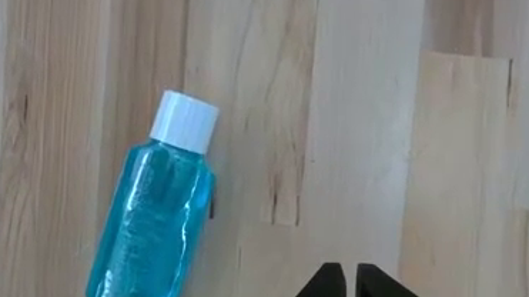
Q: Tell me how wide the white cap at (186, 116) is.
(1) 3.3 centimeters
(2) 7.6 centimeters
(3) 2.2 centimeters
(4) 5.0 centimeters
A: (3) 2.2 centimeters
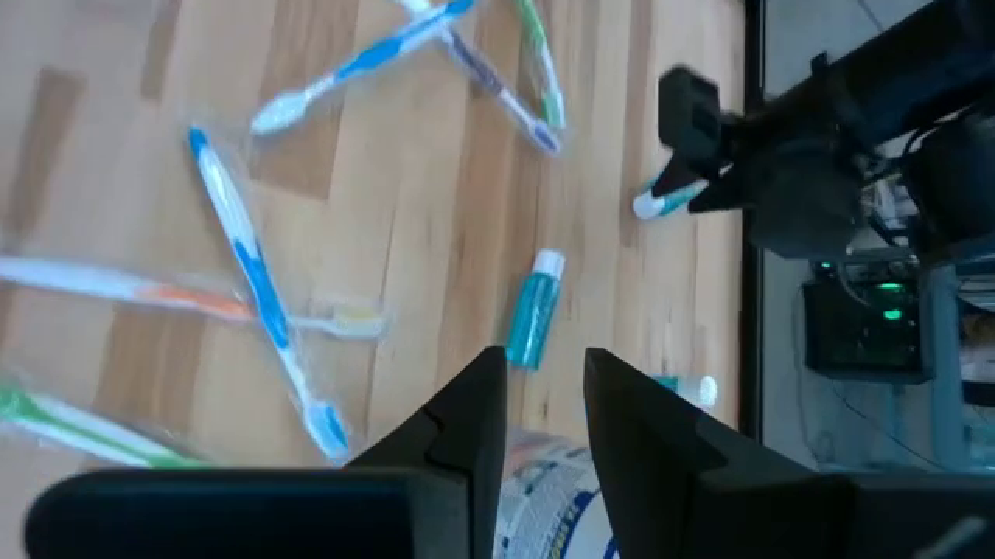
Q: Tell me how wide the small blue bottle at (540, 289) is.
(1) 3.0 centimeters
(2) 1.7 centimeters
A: (1) 3.0 centimeters
